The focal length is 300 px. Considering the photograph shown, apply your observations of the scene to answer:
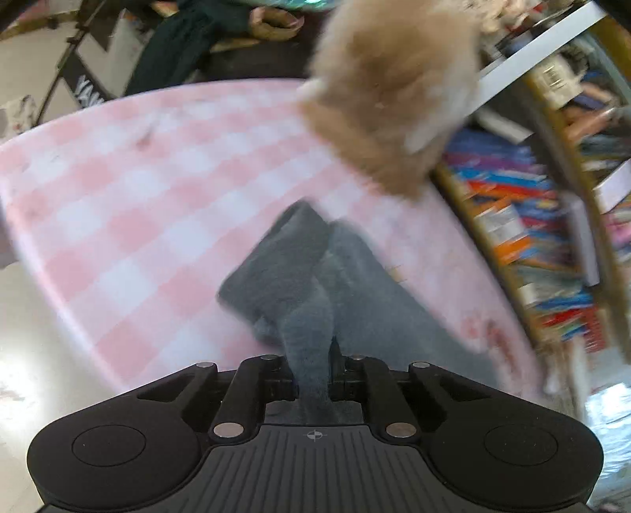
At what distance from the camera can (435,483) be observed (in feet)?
0.13

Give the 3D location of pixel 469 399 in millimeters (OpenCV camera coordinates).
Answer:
(45, 38, 72)

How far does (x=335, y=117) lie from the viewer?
1.085 feet

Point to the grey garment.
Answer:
(308, 336)

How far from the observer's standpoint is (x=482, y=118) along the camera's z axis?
0.47 metres

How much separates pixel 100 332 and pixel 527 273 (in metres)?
0.81

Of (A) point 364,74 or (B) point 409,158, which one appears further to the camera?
(B) point 409,158

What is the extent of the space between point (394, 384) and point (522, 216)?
674 mm

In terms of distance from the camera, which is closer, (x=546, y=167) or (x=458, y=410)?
(x=458, y=410)

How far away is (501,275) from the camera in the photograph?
594 millimetres

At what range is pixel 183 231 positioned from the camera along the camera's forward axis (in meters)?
0.15

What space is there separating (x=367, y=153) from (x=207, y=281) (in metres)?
0.27

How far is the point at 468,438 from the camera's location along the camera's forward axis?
0.168 feet

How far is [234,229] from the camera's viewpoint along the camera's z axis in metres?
0.17

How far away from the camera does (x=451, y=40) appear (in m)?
0.23

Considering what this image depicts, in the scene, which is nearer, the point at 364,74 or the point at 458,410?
the point at 458,410

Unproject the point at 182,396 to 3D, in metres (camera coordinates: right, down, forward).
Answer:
(-0.036, 0.034, 0.069)

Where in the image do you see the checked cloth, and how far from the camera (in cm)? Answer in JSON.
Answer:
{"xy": [118, 205], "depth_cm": 12.7}

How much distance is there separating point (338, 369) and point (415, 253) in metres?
0.27
